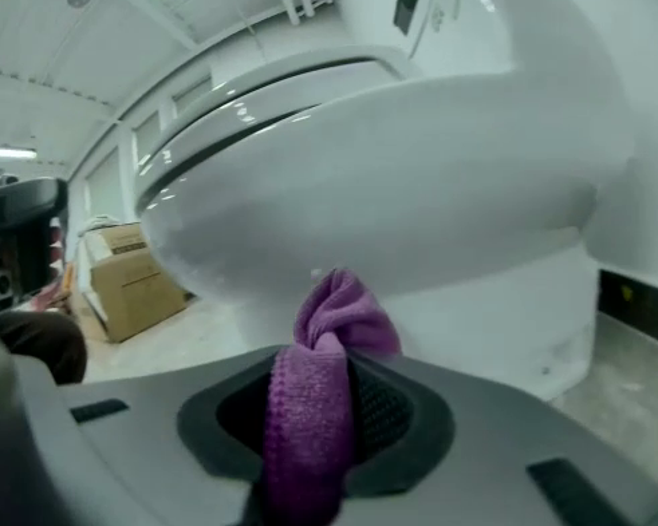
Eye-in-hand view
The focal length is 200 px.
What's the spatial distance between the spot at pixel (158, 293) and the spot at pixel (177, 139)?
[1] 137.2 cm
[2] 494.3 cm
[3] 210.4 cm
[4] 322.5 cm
1
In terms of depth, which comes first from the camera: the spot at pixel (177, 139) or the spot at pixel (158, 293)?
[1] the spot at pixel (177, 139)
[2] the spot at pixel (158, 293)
1
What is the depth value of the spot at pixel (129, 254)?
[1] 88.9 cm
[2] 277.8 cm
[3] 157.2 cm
1
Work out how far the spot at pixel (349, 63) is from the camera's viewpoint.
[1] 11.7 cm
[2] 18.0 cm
1
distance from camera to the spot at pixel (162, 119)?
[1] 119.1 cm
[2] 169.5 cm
2
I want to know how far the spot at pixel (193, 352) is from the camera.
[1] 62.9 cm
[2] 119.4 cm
1
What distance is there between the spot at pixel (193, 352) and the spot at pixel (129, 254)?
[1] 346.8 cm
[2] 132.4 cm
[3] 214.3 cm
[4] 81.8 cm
4
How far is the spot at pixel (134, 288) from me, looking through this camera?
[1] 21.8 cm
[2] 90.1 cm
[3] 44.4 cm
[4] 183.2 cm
2
